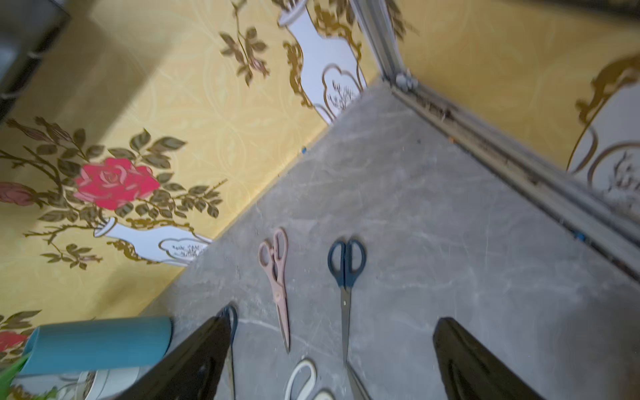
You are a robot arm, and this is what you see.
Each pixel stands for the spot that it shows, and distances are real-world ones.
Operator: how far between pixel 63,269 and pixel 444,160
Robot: 81.0 centimeters.
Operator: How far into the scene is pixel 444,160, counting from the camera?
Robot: 35.4 centimeters.
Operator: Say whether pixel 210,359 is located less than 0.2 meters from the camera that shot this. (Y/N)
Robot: Y.
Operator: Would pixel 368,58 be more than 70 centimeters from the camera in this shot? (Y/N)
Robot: N.
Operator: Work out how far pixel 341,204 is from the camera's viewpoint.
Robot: 42.5 centimeters.
